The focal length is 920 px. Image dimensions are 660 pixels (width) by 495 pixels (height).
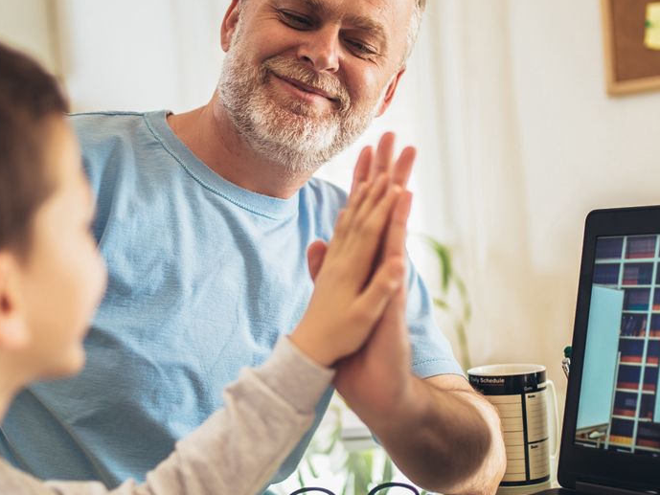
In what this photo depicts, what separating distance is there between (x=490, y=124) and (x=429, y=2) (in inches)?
13.5

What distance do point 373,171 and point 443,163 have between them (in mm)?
1457

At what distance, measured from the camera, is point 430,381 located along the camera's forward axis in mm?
1153

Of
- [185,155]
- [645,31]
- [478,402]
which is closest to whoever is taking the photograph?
[478,402]

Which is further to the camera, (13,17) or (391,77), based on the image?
(13,17)

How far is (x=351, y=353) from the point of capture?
0.85 meters

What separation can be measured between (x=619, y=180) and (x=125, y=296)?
1.36 m

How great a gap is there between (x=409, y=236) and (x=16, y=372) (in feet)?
6.01

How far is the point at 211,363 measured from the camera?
45.4 inches

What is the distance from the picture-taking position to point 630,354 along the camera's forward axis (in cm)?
94

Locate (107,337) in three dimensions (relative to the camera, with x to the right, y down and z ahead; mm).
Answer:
(-277, 112, 1133)

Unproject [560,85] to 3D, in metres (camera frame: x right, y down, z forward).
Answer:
(0.55, -0.38, 2.21)

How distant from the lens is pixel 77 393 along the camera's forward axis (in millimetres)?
1123

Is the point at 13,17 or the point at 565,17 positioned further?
the point at 13,17

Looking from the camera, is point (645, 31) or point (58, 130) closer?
point (58, 130)

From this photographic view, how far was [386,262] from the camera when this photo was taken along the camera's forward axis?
33.4 inches

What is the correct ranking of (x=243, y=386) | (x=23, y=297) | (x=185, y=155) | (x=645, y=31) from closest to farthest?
(x=23, y=297)
(x=243, y=386)
(x=185, y=155)
(x=645, y=31)

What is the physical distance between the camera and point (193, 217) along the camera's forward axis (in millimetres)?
1233

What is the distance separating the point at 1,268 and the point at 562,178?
5.97 ft

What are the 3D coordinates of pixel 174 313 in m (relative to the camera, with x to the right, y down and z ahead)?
(-0.20, 0.08, 1.16)

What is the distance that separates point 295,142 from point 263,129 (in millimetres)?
48

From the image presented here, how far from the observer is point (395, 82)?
1493 millimetres

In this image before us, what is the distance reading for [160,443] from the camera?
112 cm
